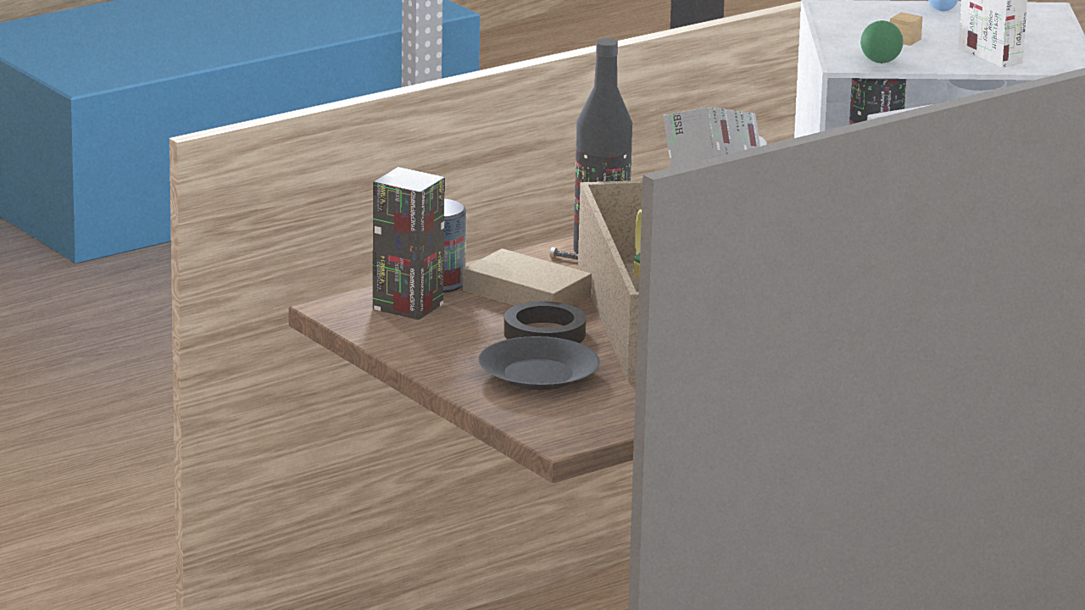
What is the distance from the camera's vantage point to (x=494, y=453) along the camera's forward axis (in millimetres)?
5892

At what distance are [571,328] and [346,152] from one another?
0.577m

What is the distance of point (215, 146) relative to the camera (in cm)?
540.3

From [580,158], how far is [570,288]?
22.3 centimetres

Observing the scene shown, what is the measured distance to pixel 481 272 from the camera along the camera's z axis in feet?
17.277

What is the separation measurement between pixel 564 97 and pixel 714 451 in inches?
46.29

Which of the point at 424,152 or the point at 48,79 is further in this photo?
the point at 48,79

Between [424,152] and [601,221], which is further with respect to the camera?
[424,152]

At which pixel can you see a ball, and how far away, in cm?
(881, 41), 522.0 cm

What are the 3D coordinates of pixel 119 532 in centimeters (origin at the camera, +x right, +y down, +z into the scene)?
(-66.0, 35.5, 617.8)

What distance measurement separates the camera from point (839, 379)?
4.773 metres

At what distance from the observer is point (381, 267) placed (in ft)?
17.052

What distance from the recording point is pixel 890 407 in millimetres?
4842

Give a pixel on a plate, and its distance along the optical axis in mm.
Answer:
(538,362), 5067 mm

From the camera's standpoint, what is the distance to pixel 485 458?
588.4 centimetres

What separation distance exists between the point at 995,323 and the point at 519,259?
0.723m

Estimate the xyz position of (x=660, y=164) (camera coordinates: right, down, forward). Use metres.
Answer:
(0.176, -0.209, 5.903)

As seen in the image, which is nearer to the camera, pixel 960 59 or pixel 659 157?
pixel 960 59

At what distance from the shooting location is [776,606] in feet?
15.866
